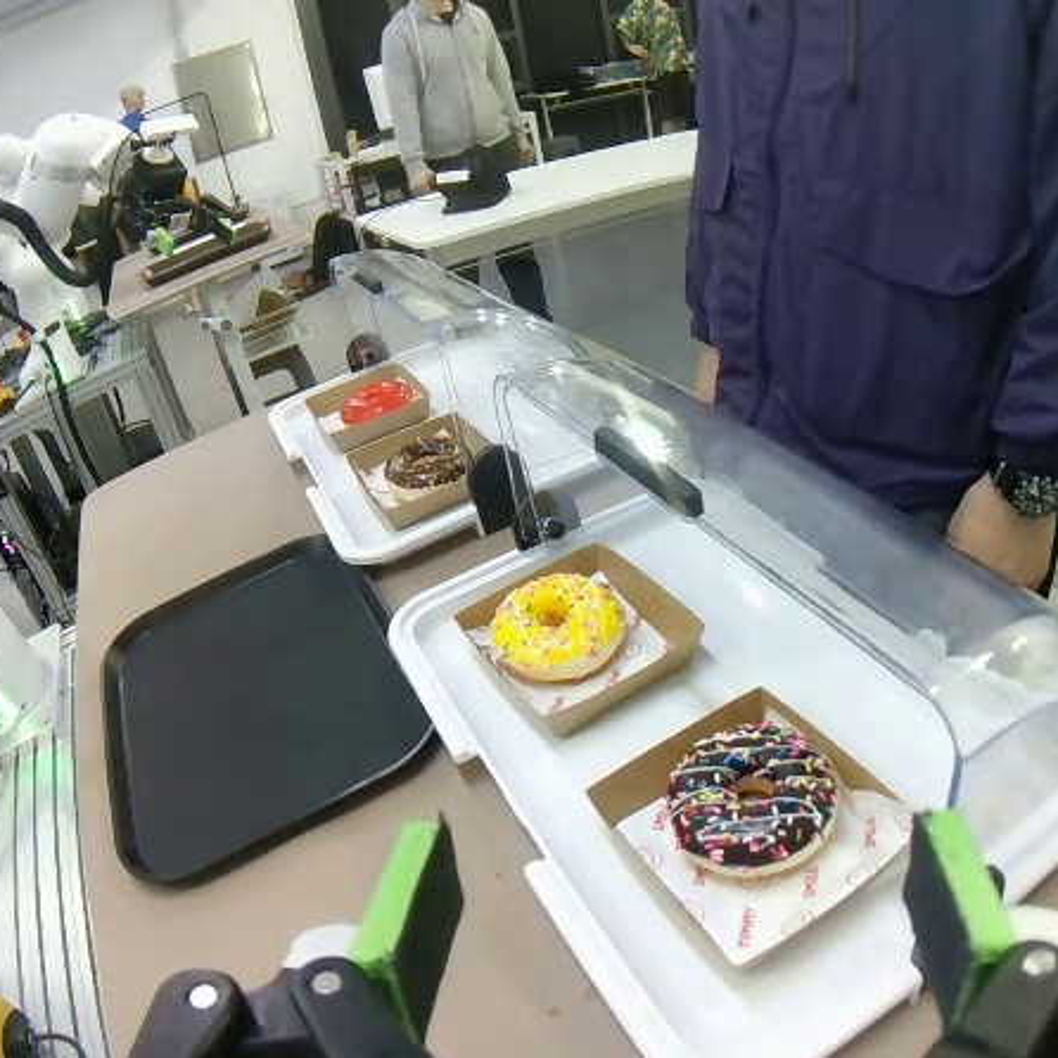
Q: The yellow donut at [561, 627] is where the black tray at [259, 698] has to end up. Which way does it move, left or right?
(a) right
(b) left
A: (a) right
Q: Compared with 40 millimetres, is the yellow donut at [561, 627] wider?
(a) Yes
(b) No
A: (a) Yes
